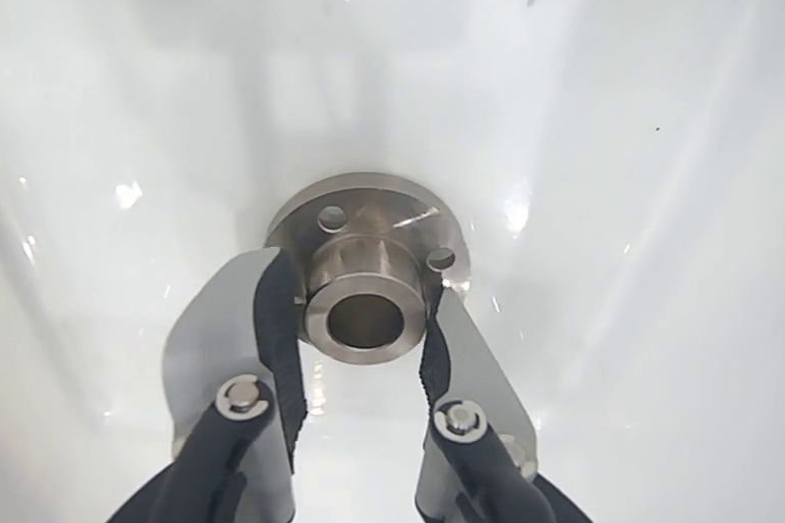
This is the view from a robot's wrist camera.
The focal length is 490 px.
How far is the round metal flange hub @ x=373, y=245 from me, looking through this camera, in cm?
12.1 centimeters

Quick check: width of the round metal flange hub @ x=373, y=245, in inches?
1.7 inches

